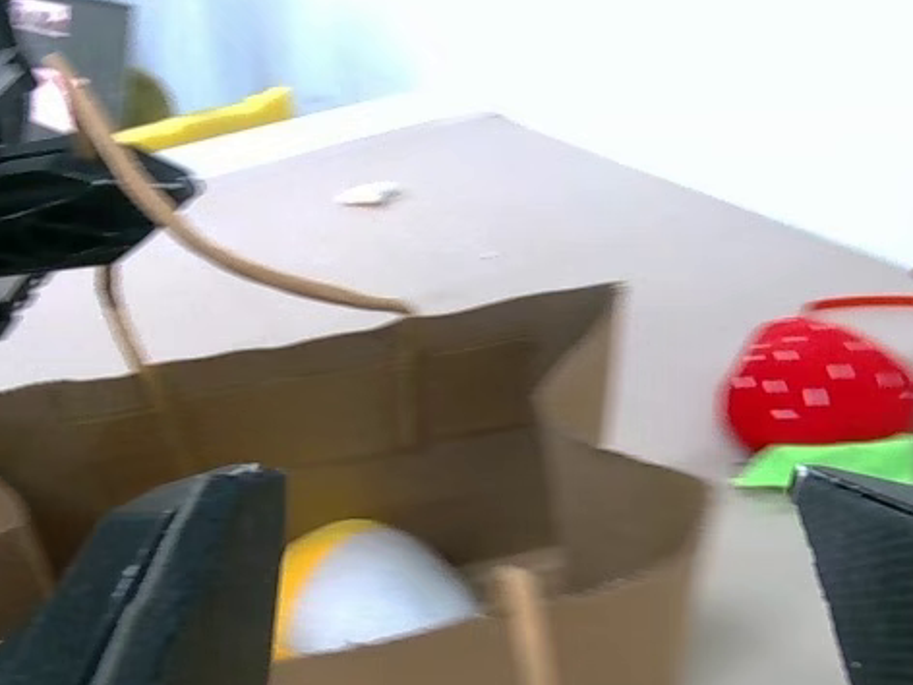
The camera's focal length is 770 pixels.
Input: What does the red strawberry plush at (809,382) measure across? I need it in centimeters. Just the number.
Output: 7.9
